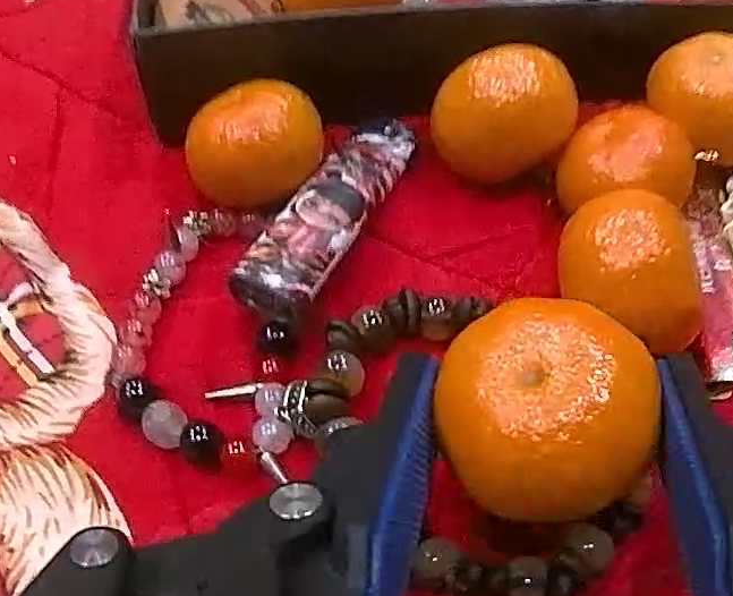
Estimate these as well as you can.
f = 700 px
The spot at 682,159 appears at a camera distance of 16.6 cm.
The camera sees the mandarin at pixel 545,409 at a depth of 10.1 cm.
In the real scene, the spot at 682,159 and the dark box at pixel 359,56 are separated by 9.4 cm, point to point.
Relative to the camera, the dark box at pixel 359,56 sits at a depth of 18.7 cm.
